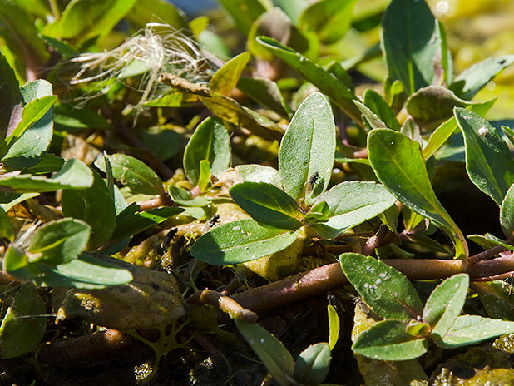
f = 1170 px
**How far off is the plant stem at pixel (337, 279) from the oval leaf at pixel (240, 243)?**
About 0.6 in

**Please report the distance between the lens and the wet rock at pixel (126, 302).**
About 6.1 in

